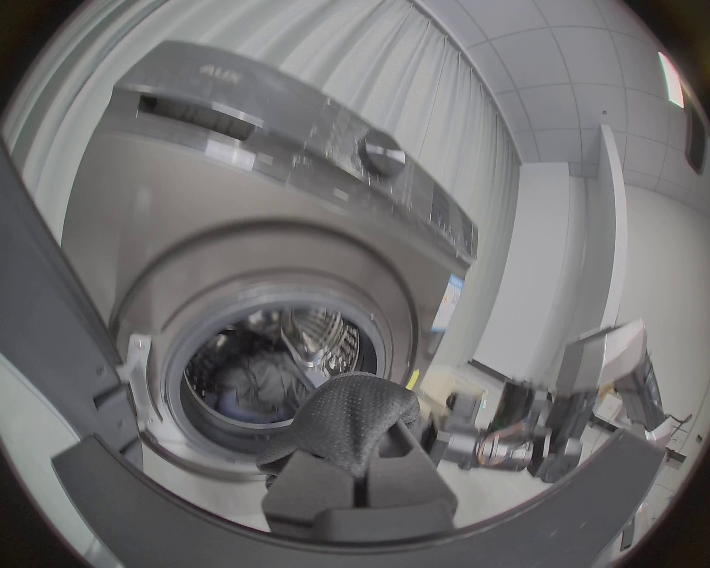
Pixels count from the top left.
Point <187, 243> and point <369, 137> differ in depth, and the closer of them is point <187, 243>.
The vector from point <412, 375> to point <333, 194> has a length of 0.362 meters.
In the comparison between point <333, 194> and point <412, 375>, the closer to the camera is point <333, 194>.
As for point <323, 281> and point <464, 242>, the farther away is point <464, 242>.
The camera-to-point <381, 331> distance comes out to 0.287 meters.
